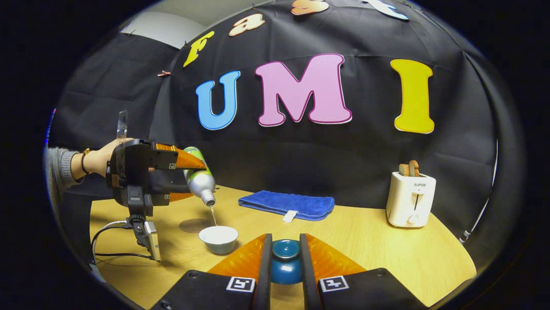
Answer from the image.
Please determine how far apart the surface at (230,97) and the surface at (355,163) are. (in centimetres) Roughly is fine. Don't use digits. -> sixty-six centimetres
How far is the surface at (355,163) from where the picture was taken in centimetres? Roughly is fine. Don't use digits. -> fifty-one centimetres
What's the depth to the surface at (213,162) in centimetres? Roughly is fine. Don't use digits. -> eighty-eight centimetres
